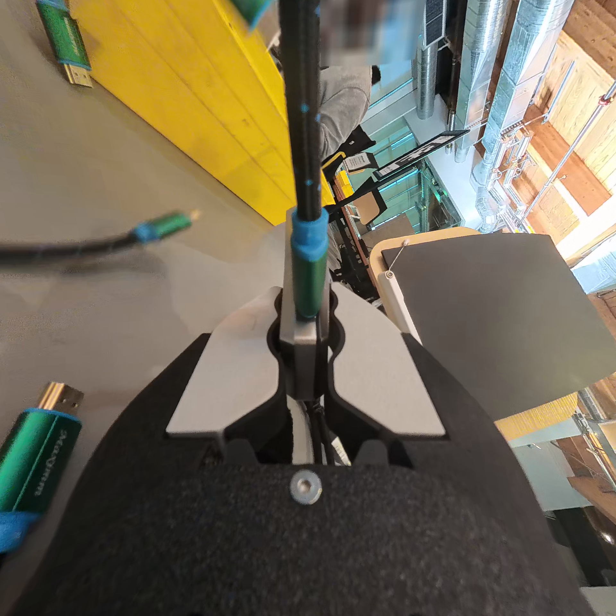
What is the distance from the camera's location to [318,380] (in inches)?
3.84

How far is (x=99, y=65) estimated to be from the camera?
0.588 ft

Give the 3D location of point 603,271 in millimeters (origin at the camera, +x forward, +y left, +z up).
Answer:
(2484, -2838, 353)

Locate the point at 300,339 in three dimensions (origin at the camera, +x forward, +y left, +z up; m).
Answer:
(0.085, 0.003, -0.010)

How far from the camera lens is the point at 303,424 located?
264mm

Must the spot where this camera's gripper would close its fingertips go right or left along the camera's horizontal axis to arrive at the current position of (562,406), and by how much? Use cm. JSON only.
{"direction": "right", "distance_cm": 36.9}

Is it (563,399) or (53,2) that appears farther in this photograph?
(563,399)

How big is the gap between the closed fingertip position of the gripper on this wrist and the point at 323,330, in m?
0.056

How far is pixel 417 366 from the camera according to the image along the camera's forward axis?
80 millimetres

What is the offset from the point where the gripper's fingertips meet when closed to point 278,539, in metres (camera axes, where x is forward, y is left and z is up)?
(-0.101, 0.004, -0.048)

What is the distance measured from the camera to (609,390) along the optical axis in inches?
171.84

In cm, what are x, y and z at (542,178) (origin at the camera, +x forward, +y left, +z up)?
(406.0, -368.1, 203.3)

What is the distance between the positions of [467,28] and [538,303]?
14.801 feet

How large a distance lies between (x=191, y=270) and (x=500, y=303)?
0.469 meters

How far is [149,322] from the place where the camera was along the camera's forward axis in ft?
0.501

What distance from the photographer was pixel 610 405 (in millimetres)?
4396

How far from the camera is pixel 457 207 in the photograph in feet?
16.016

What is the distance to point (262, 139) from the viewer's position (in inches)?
10.31

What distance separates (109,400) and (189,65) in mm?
231

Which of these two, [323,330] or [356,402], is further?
[323,330]

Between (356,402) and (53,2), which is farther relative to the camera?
(53,2)

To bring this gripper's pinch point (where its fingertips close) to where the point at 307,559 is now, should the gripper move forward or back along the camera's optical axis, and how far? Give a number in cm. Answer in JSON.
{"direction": "back", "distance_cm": 10.3}

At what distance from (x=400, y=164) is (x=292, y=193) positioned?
2.786 ft

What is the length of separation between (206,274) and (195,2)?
0.170 metres

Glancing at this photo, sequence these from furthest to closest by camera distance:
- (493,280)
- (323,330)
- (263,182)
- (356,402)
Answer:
(493,280) > (263,182) > (323,330) > (356,402)

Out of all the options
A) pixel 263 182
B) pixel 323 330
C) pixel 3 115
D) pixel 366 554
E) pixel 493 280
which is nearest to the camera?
pixel 366 554

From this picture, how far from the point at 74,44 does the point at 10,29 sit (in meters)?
0.028
